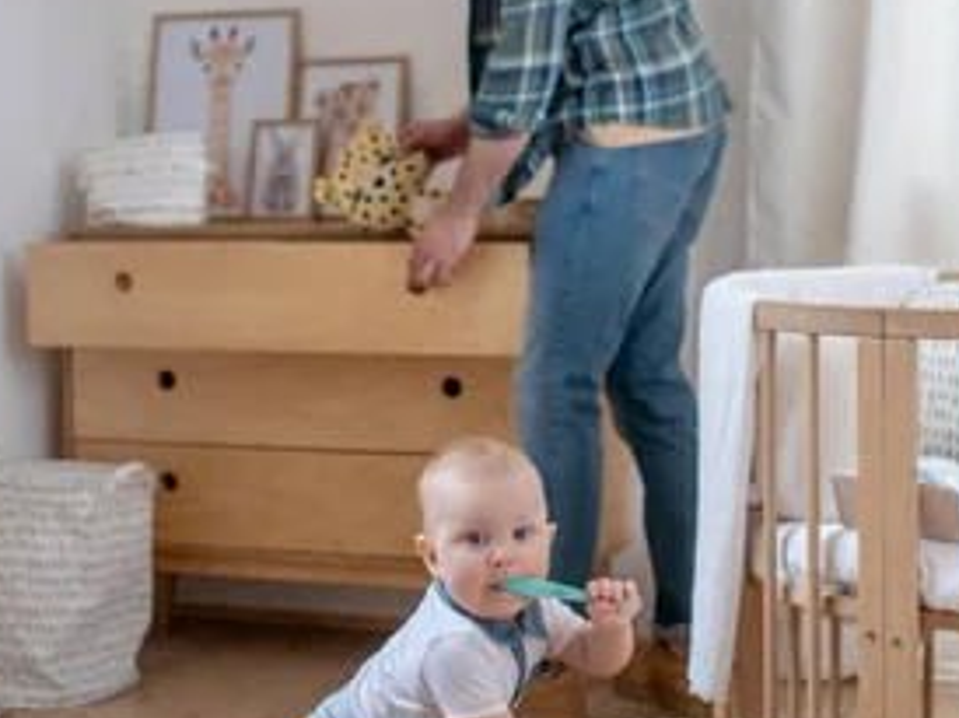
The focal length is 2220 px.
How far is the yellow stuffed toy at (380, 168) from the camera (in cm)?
321.5
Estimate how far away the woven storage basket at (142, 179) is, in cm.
341.2
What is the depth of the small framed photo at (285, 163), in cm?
357.2
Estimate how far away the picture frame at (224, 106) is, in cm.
366.2
